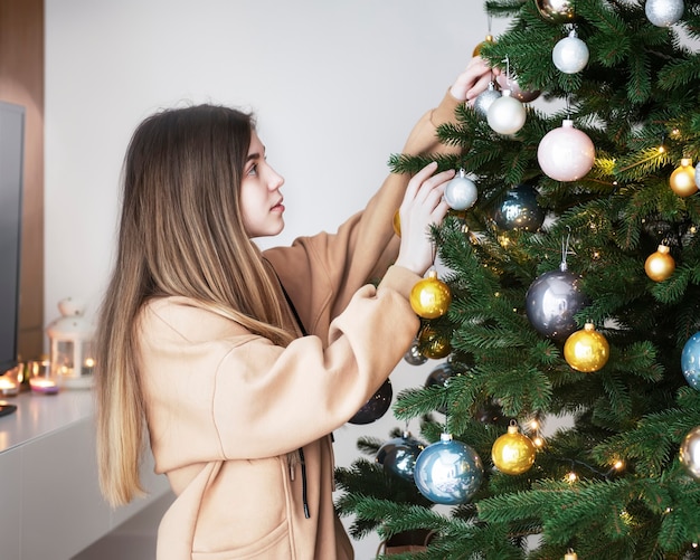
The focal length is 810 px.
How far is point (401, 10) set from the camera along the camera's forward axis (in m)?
2.66

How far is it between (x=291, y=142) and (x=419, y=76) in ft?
1.57

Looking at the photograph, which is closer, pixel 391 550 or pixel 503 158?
pixel 503 158

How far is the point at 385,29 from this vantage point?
2.68 metres

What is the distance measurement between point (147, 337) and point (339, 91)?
1.68 meters

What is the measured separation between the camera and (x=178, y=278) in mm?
1279

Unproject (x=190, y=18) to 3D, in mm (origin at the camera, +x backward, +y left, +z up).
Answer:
(-2775, 543, 892)

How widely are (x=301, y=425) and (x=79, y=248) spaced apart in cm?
199

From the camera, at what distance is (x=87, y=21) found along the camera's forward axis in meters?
2.81

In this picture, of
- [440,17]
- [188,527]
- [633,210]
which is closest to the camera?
[633,210]

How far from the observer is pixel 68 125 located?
9.30 feet

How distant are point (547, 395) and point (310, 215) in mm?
1962

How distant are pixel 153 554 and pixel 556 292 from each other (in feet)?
7.83

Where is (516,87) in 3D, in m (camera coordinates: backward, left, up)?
(-1.07, -0.22, 0.25)

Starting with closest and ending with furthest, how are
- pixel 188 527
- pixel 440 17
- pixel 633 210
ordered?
pixel 633 210, pixel 188 527, pixel 440 17

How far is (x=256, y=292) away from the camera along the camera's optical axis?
1.31m

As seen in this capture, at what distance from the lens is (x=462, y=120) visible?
41.1 inches

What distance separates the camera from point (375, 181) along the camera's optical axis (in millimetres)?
2719

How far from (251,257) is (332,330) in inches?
9.2

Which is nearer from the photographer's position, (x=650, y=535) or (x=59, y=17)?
(x=650, y=535)

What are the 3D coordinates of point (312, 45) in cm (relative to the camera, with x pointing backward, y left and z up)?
(-272, 13, 79)

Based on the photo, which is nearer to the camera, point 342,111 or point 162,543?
point 162,543

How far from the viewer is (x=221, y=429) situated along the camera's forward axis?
1149 millimetres
